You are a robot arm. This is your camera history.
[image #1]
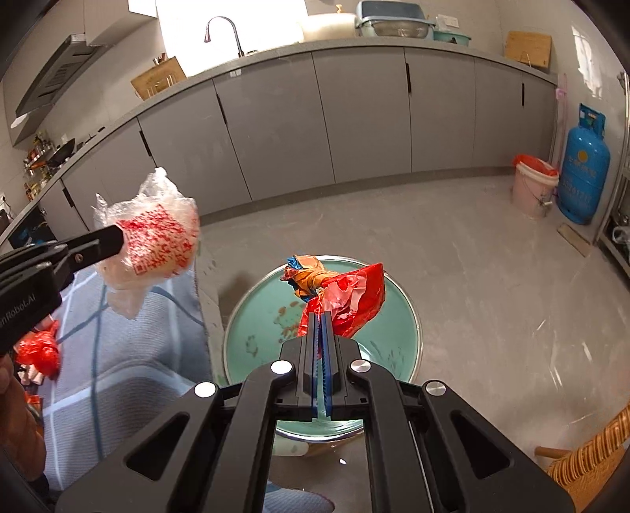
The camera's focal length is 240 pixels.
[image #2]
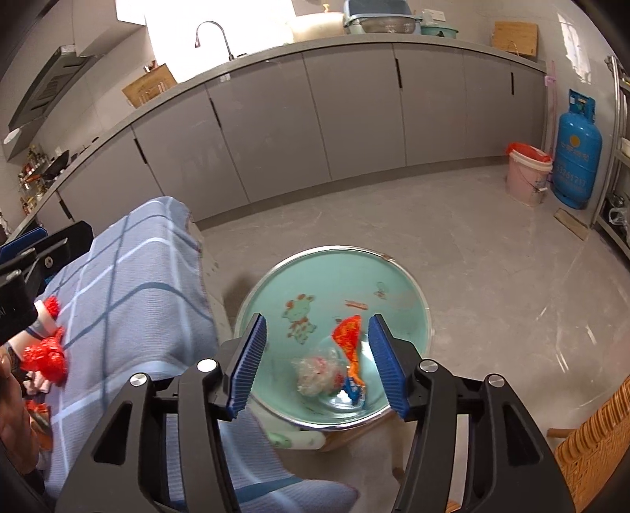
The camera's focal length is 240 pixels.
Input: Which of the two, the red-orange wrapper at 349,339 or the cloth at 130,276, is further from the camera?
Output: I'd go with the red-orange wrapper.
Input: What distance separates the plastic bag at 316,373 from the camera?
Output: It's 14.4 inches away.
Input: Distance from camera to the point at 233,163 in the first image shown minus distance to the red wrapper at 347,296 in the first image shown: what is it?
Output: Approximately 36.0 inches.
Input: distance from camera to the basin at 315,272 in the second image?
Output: Roughly 13.4 inches.
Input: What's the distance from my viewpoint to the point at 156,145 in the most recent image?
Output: Close to 34.9 inches.
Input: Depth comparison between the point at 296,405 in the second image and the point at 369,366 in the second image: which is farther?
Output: It's the point at 369,366 in the second image.
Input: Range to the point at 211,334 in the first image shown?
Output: Approximately 14.9 inches.
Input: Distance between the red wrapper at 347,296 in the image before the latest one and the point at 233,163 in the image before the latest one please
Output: Close to 43.6 inches.
